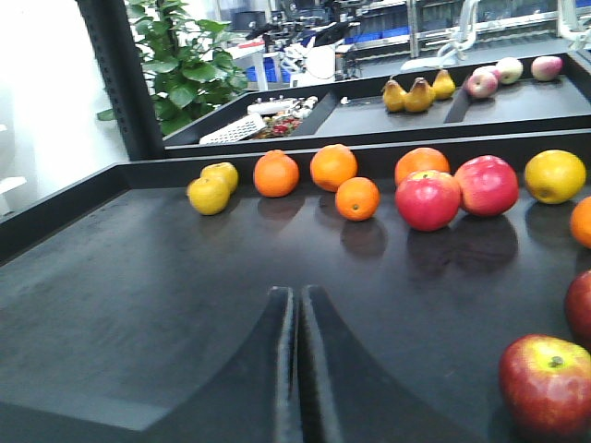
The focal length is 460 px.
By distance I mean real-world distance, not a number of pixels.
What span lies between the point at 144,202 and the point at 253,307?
576 millimetres

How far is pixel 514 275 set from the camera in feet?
1.891

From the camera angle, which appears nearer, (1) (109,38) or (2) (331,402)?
(2) (331,402)

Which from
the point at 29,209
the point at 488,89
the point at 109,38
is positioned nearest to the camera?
the point at 29,209

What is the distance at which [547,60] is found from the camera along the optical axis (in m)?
1.424

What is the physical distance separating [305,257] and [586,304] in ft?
1.265

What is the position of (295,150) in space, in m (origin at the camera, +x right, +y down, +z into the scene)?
(0.006, -0.127, 1.022)

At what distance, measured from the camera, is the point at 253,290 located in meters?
0.649

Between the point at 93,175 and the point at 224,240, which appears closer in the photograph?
the point at 224,240

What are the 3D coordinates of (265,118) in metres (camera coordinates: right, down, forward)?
(-0.096, -0.304, 1.562)

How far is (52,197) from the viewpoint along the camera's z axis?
39.50 inches

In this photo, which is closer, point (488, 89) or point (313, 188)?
point (313, 188)

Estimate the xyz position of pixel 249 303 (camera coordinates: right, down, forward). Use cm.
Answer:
(-5.9, 13.1, 62.2)

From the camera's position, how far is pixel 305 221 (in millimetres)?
835

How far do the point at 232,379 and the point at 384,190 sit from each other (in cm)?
85.5

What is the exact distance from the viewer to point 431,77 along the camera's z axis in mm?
1589

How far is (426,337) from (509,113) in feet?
3.036

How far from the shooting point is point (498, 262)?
0.608 m

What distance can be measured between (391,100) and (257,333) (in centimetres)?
143.1

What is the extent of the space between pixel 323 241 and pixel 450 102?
90.1cm

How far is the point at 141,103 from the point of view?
116.8 centimetres

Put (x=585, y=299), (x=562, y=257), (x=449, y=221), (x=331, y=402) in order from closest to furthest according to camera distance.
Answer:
(x=331, y=402)
(x=585, y=299)
(x=562, y=257)
(x=449, y=221)

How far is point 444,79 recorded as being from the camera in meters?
1.474
